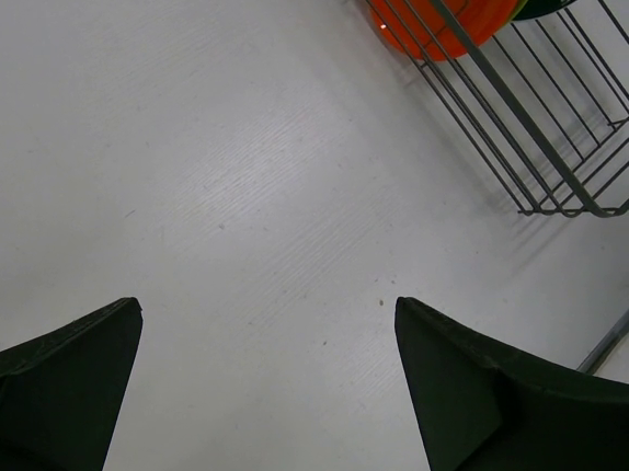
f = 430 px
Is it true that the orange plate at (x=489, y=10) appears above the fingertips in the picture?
yes

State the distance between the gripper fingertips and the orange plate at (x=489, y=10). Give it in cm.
37cm

